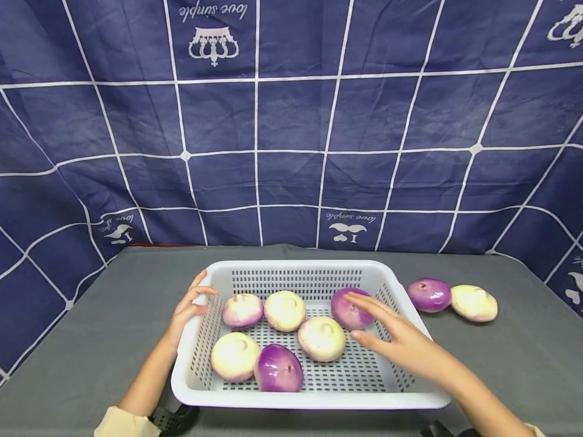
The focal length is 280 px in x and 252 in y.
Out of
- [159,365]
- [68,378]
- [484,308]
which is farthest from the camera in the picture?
[484,308]

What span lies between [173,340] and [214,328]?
0.088 metres

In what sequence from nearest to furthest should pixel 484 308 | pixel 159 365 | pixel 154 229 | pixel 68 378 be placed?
pixel 159 365 < pixel 68 378 < pixel 484 308 < pixel 154 229

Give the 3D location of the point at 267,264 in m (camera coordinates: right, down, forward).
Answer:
(-0.047, 0.099, 0.540)

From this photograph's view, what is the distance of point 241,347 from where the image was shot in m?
0.417

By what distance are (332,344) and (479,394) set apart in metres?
0.190

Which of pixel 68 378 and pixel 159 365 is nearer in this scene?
pixel 159 365

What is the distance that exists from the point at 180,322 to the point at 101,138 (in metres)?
0.442

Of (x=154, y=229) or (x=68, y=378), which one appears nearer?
(x=68, y=378)

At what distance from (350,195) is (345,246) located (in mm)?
172

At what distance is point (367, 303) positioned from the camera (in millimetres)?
386

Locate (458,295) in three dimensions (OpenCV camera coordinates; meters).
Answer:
(0.307, 0.160, 0.551)

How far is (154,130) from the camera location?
53.4 centimetres

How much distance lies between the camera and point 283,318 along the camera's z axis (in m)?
0.483

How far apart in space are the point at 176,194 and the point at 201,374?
42.3 cm

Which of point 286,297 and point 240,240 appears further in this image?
point 240,240

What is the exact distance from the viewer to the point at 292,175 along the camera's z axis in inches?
25.19

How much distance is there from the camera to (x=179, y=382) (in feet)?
1.091

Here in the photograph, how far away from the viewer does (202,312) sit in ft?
1.407

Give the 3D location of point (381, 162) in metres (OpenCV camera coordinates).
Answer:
(0.187, -0.132, 0.609)

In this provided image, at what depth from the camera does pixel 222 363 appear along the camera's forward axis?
407 mm

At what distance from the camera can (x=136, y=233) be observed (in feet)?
2.376

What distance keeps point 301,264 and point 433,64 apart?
0.469m
